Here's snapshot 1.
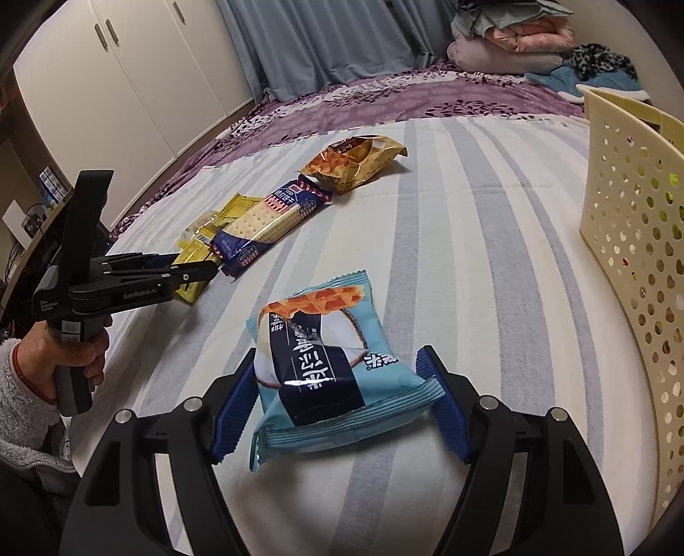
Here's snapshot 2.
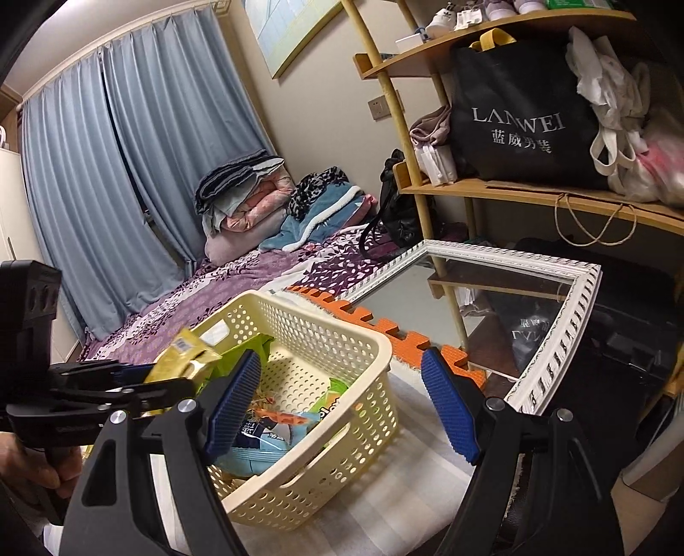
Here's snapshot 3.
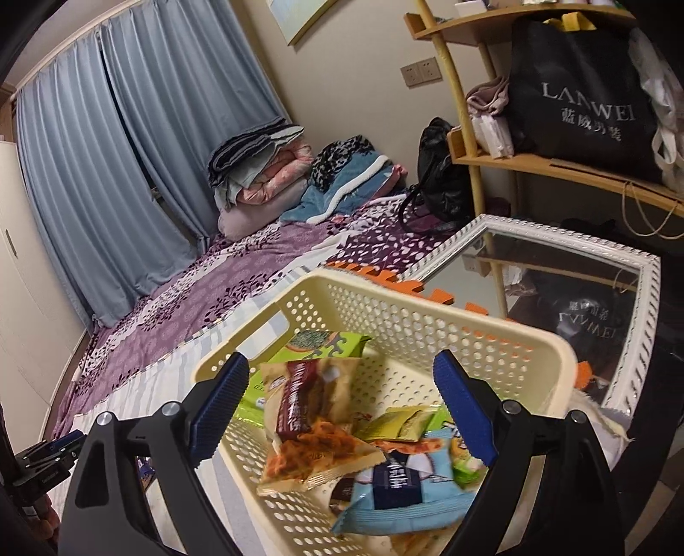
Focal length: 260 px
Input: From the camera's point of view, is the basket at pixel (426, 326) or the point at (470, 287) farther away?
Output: The point at (470, 287) is the farther one.
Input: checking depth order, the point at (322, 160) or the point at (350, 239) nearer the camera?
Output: The point at (350, 239) is nearer.
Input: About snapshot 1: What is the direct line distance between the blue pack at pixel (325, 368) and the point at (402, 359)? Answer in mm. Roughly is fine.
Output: Roughly 53 millimeters in a straight line.
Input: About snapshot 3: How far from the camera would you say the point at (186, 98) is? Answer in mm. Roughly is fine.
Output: Maybe 1147 millimeters.
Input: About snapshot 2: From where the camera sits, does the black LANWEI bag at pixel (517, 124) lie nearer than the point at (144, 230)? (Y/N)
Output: Y
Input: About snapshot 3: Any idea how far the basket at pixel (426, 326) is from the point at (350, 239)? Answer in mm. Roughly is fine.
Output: Roughly 647 millimeters in a straight line.
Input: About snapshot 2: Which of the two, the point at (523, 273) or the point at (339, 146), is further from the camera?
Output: The point at (339, 146).
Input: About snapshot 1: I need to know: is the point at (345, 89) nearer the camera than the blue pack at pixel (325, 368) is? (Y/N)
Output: N
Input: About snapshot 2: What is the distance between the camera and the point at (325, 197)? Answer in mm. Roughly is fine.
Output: Looks like 1259 millimeters.
